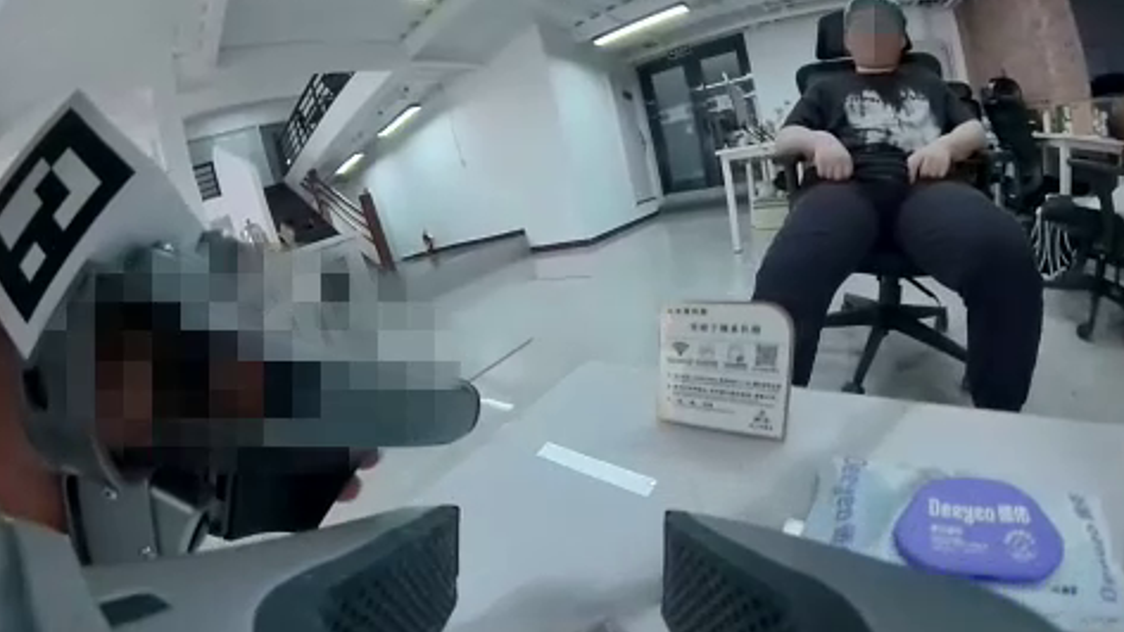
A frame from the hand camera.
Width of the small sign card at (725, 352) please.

I'd put it at 11 centimeters.

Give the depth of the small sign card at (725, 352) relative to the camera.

It's about 29 centimeters away.

